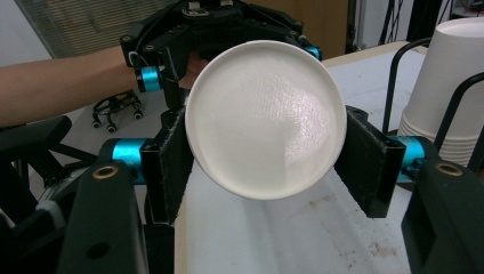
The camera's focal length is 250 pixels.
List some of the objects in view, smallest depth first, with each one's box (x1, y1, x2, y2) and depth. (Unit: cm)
- black metal wire rack: [382, 38, 484, 174]; 18.4 cm
- stack of paper cups: [398, 17, 484, 166]; 19.6 cm
- black office chair: [0, 115, 97, 224]; 40.2 cm

